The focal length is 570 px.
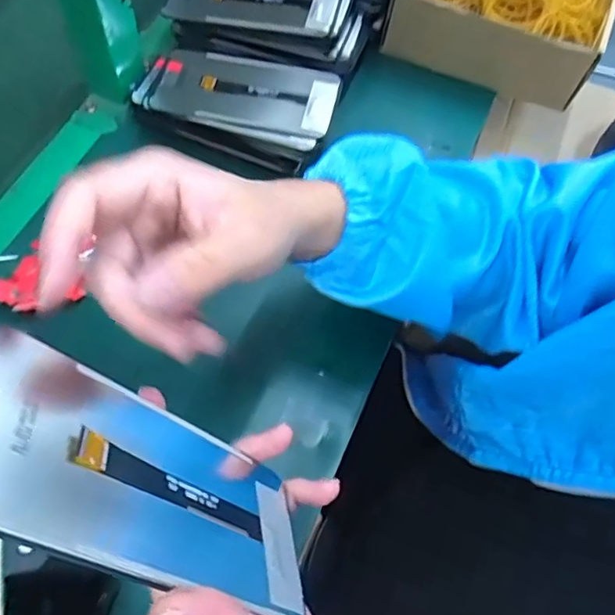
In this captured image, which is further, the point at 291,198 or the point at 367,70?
the point at 367,70

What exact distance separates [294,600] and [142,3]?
645 mm

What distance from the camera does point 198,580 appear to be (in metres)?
0.199

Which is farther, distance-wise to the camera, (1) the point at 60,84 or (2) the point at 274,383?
(1) the point at 60,84

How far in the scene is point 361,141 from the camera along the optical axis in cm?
35.4

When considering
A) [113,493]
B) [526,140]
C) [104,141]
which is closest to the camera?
[113,493]

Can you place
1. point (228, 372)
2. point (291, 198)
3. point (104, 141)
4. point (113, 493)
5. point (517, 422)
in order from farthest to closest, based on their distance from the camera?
point (104, 141) > point (228, 372) > point (517, 422) > point (291, 198) > point (113, 493)

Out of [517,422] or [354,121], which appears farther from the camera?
[354,121]

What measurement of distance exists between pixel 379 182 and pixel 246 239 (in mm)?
101

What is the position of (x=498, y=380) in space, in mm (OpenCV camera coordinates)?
(117, 45, 361)

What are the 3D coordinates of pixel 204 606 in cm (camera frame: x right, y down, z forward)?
(-3.3, 9.6, 18.4)

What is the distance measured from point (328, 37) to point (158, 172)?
0.327m

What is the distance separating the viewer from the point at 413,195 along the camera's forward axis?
0.325 meters

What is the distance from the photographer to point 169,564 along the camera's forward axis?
0.634ft

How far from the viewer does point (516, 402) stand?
1.150 feet

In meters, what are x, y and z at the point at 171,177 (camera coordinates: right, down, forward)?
(-0.059, -0.057, 0.244)

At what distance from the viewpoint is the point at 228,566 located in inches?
8.56

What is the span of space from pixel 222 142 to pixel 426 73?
0.222m

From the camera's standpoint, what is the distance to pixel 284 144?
0.471 metres

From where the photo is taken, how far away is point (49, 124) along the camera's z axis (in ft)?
1.684

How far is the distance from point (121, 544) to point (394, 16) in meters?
0.536

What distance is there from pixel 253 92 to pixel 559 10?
0.931ft

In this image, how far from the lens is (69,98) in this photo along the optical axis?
1.694ft
